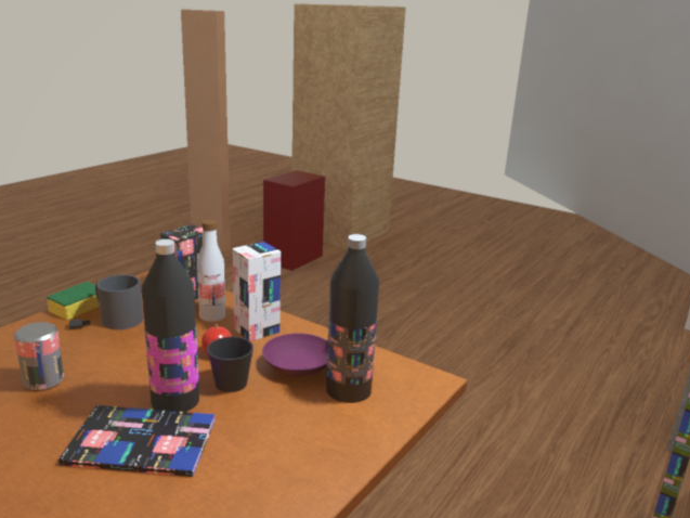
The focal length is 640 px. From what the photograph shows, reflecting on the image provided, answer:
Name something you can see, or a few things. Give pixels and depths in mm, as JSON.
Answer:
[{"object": "bottle", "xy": [352, 325], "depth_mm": 1123}, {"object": "can", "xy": [39, 355], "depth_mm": 1137}, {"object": "sponge", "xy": [73, 300], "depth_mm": 1428}, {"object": "bowl", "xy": [297, 353], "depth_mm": 1331}]

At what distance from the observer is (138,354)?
1.302 metres

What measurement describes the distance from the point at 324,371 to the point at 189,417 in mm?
299

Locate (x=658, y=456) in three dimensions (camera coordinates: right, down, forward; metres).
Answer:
(1.190, 0.753, 2.480)

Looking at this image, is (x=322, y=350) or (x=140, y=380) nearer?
(x=140, y=380)

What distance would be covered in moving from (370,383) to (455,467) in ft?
4.337

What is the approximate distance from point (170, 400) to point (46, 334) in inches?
10.50

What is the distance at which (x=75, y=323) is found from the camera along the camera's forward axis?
138.2cm

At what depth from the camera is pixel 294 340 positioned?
1.346 metres

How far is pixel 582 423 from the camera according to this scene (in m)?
2.654

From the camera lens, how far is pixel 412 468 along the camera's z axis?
2.335 meters

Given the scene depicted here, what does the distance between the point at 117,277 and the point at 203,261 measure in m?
0.213

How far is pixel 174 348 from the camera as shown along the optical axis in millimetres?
1075

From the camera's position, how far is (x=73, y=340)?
52.81 inches

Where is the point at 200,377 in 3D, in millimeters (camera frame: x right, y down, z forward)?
(-282, 233, 1236)

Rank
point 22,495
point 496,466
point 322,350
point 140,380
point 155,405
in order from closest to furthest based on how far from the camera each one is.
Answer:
point 22,495
point 155,405
point 140,380
point 322,350
point 496,466

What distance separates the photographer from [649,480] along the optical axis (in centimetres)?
235.1
